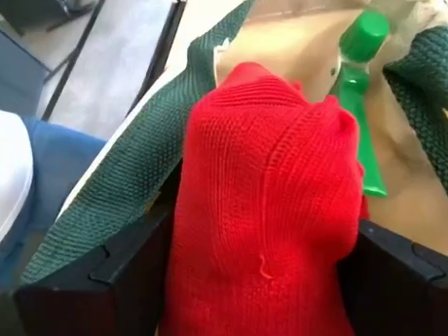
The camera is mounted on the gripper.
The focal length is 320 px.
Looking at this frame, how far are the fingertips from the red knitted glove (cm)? 3.2 cm.
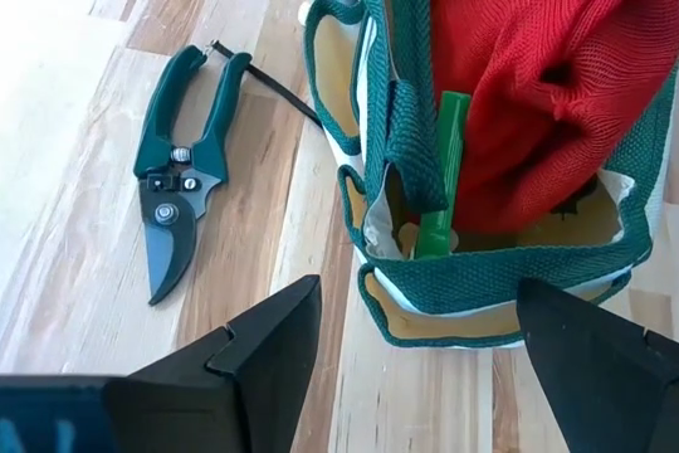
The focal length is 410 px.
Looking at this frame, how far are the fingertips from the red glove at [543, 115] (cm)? 7.3 cm.
